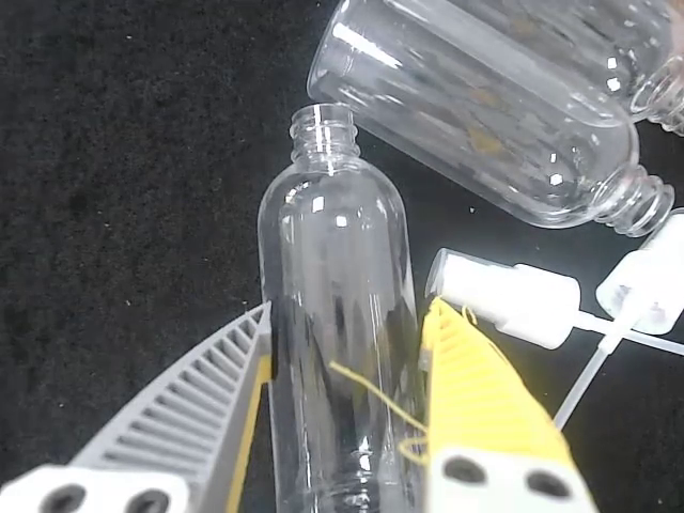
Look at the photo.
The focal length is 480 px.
I want to know how far the point at column 313, row 426 is from the camera. [metres] Leave out the unit. 0.125
How far would I have to move to get from the point at column 31, row 27 to the uncapped bottle located at column 337, row 354 in a straight line, in metres? Leave out the unit. 0.157
What's the range from the camera to the uncapped bottle located at column 337, row 354, in metres? Leave out the unit. 0.127
Check whether the point at column 579, row 402 lies at a greater depth than the point at column 288, row 454. Write 1 for yes and 0 for no. 1
